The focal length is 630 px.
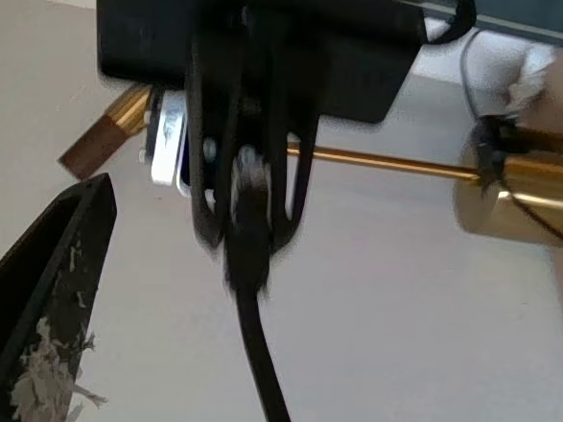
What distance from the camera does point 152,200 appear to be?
650 mm

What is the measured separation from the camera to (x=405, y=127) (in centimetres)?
78.0

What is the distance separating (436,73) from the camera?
83.3 cm

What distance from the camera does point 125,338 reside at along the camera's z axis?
1.809 feet

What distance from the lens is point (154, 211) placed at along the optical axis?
0.64 meters

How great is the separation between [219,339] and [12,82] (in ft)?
1.31

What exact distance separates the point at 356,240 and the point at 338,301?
0.08 meters

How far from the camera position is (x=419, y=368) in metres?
0.57

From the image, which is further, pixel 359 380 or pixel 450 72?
pixel 450 72

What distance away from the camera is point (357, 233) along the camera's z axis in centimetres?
66.2

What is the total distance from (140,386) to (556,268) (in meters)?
0.44

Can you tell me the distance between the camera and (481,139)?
62.1 centimetres

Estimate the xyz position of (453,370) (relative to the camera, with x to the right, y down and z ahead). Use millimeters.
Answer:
(160, 149, 572)

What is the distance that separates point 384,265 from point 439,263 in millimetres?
62

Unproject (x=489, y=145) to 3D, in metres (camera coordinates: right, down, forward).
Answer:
(0.203, -0.064, 0.605)

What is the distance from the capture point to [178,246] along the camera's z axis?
621mm

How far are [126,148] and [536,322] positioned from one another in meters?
0.47

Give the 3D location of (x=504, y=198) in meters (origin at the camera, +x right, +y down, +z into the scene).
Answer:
(0.214, -0.012, 0.594)

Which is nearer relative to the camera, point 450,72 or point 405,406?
point 405,406

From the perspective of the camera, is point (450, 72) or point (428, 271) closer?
point (428, 271)

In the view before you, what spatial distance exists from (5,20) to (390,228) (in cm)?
54.1
